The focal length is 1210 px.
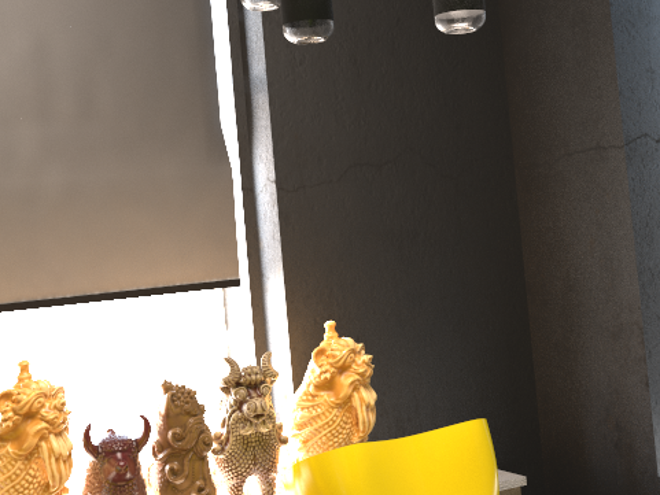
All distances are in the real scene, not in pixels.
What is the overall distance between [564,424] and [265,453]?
1.44 metres

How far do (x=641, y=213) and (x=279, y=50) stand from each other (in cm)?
149

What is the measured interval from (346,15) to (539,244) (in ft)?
4.02

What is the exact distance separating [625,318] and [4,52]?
8.17 feet

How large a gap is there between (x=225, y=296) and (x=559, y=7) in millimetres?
1772

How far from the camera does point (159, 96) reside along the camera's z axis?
4.61 m

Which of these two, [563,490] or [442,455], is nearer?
[442,455]

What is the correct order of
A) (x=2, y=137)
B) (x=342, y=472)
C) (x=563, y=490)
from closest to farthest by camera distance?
(x=342, y=472) → (x=2, y=137) → (x=563, y=490)

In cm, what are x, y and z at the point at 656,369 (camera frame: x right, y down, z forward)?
(119, 44, 454)

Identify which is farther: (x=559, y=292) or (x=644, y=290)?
(x=559, y=292)

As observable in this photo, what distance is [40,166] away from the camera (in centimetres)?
439

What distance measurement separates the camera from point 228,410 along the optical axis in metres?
4.09

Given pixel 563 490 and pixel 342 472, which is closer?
pixel 342 472

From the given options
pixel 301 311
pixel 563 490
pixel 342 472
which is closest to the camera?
pixel 342 472

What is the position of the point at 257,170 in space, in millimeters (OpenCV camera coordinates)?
(-284, -301, 4728)

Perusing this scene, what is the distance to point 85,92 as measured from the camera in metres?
4.48

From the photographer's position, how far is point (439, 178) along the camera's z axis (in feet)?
16.2

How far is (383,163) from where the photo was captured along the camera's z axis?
15.8ft

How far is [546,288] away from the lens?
4990 millimetres

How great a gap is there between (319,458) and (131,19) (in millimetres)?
1954

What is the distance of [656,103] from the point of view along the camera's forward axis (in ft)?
15.0

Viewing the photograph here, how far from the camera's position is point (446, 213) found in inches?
195

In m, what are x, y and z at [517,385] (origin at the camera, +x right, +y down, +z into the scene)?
(0.77, 0.56, 5.08)
